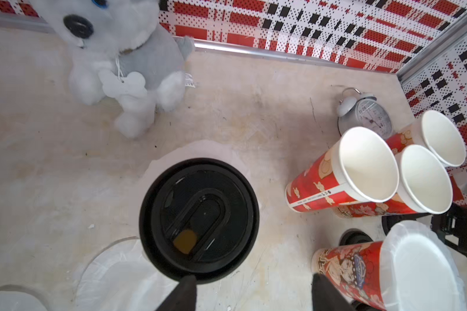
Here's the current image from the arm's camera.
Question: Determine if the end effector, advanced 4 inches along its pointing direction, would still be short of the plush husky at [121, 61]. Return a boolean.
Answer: True

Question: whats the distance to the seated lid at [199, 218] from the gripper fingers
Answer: 2.5 inches

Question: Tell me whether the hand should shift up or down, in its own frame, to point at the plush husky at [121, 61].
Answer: Up

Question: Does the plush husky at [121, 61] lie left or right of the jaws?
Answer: Left

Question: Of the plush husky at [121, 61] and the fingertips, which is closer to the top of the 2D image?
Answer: The plush husky at [121, 61]

